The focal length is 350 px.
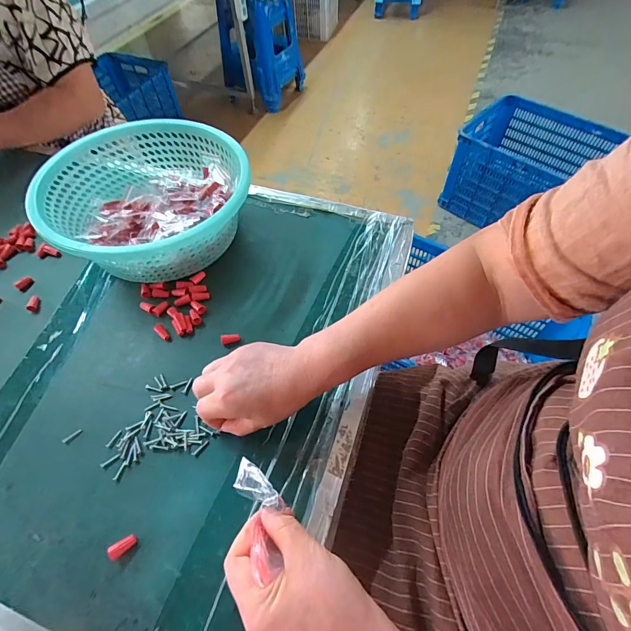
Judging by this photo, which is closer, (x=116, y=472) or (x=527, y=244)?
(x=527, y=244)

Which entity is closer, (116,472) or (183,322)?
(116,472)

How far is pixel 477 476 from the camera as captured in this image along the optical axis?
11.30 inches

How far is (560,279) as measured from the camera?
0.857 feet

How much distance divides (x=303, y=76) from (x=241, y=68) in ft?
1.295

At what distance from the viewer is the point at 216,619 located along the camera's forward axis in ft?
0.996

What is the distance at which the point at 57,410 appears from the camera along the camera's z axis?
413 mm

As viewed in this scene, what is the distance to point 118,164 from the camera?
557 millimetres

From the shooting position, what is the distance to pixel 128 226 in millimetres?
485

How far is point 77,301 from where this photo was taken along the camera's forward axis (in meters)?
0.496

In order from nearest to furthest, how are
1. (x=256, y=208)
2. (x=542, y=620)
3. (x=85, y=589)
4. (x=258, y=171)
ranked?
(x=542, y=620)
(x=85, y=589)
(x=256, y=208)
(x=258, y=171)

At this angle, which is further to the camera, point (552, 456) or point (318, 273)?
point (318, 273)

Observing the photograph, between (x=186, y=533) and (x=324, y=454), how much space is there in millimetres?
149

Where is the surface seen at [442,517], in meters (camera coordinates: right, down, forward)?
(0.120, 0.190, 0.332)

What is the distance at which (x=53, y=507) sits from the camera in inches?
14.06

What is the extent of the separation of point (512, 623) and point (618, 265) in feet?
0.855

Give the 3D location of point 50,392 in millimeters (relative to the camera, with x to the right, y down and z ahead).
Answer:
(-321, 93, 429)

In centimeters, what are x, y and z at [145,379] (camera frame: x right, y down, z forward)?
(-20.5, 7.7, 42.6)

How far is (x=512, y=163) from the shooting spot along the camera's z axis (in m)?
1.384

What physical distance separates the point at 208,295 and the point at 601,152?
175.4 centimetres

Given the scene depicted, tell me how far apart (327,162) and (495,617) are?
1910 mm

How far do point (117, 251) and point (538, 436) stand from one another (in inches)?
17.63

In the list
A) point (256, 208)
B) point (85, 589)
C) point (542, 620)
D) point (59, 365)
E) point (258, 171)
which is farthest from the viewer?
point (258, 171)
